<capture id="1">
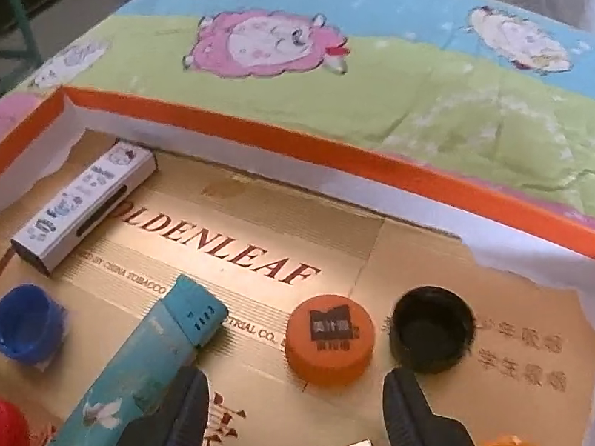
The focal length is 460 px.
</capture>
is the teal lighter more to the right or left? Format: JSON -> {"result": "left"}
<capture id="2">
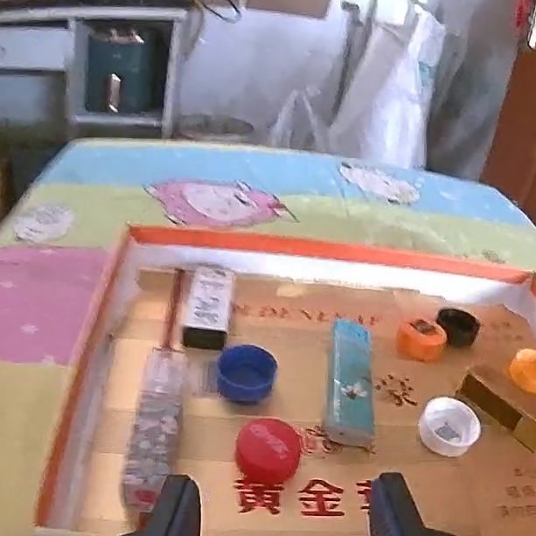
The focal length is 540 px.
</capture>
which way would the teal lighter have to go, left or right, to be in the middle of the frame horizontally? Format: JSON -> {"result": "left"}
